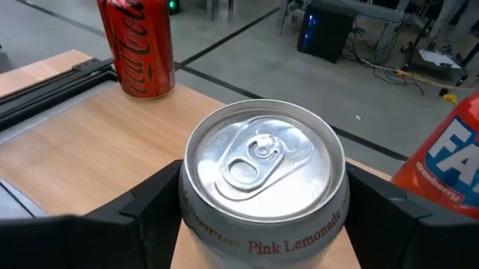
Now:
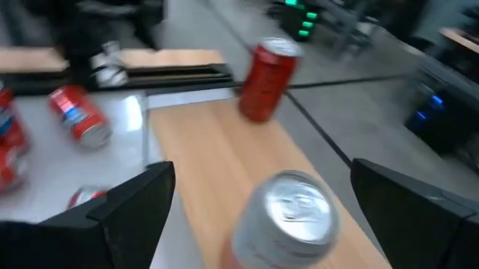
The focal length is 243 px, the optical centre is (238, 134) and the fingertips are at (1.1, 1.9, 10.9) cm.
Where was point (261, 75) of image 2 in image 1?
[124, 29]
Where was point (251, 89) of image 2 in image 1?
[124, 54]
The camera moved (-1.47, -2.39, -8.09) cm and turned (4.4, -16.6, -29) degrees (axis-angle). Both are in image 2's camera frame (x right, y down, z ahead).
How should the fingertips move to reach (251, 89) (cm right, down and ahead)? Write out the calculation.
Match in image 1: (124, 54)
Lens distortion: small
Without the rotation = (124, 54) rotated by (-4.4, 16.6, 29) degrees = (243, 53)
Shift in y = 53 − 89 = -36 px
Pixels from centre = 53 − 134 = -81 px
Depth = (focal length × move down − pixels from centre × move ahead) / shift = (243 × (-2.39) − (-81) × (-8.09)) / (-36) = (-580.77 − 655.29) / (-36) = -1236.06 / (-36) = 34.3 cm
Right of the camera = (x − centre x) × depth / focal length = (251 − 238) × 34.3 / 243 = 1.8 cm
Down from the camera = (y − centre y) × depth / focal length = (89 − 134) × 34.3 / 243 = -6.4 cm
Offset = (right, down, depth) − fingertips = (1.8, -6.4, 34.3) − (1.1, 1.9, 10.9) = (0.7, -8.3, 23.4) cm
Between the fingers? no
